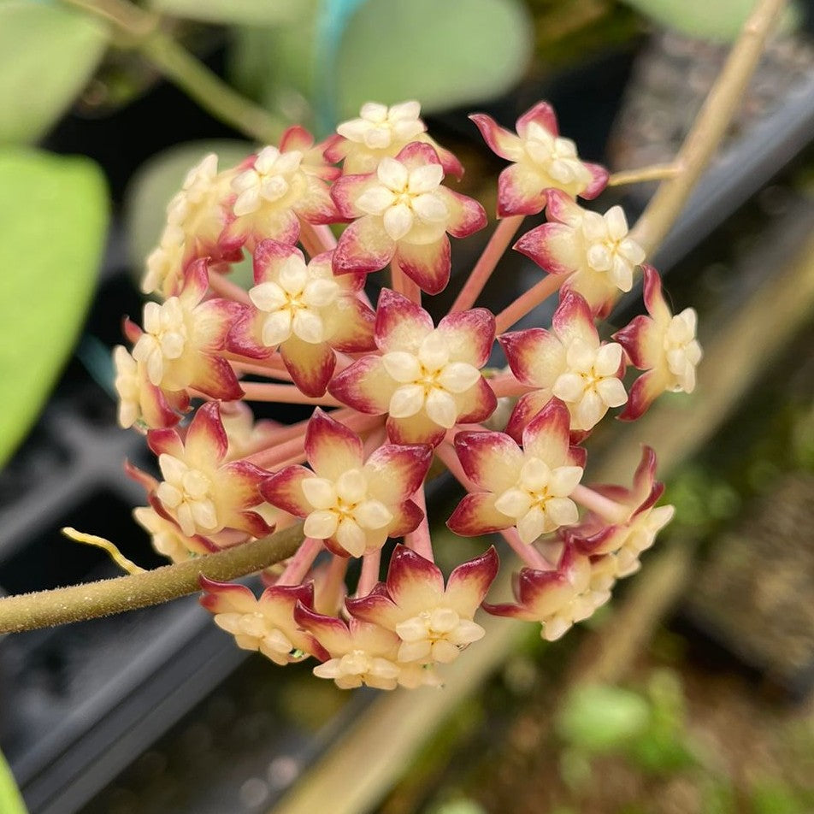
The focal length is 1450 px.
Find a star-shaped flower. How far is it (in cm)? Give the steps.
Pixel: (350, 489)
Edge pixels: (270, 477), (417, 506)
Apparent span = √((417 − 270)² + (506 − 477)²) = 150 px
True span ≈ 1.1 cm
Depth = focal length × true span ÷ apparent span = 1450 × 1.1 ÷ 150 = 10.6 cm
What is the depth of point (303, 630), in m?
0.111
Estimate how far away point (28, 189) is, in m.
0.152
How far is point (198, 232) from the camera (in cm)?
11.9
